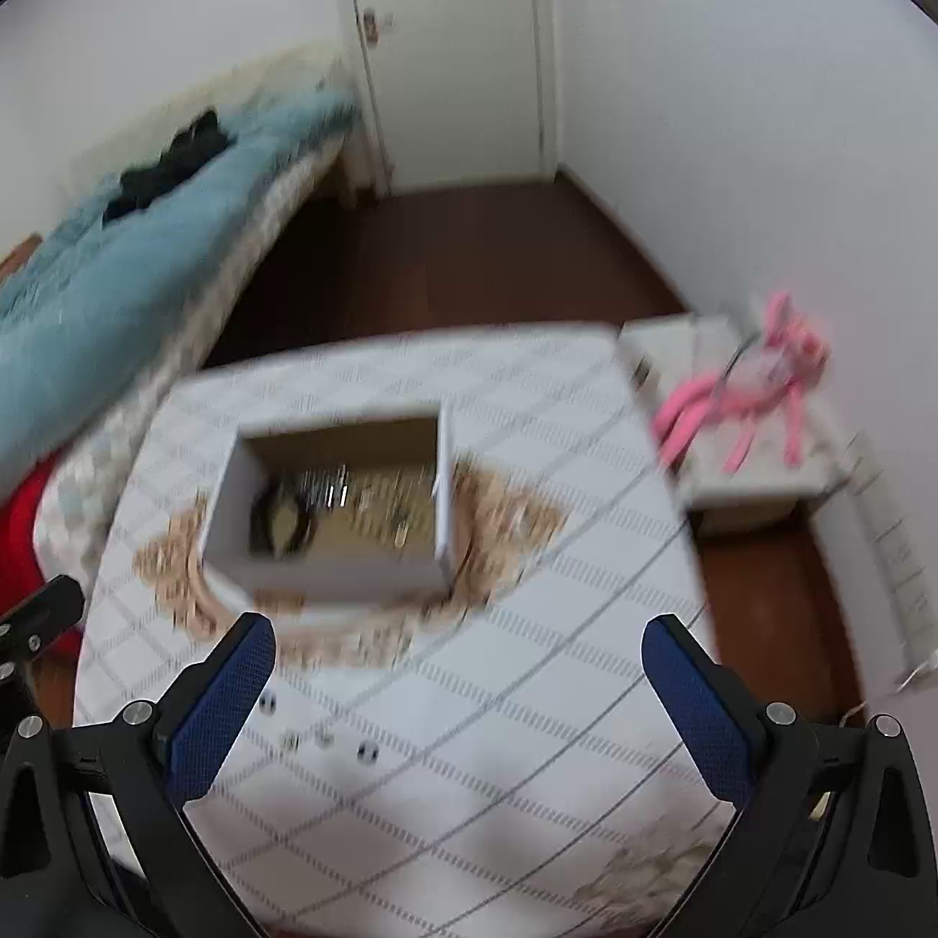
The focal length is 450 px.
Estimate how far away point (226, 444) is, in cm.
42.7
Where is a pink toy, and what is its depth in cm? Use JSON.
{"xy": [742, 397], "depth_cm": 67.0}
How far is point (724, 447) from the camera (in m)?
0.66
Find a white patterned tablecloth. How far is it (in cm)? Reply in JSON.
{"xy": [497, 757], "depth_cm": 25.4}
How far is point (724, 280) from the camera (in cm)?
82.7
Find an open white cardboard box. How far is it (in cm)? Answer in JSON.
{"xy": [331, 568], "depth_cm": 27.5}
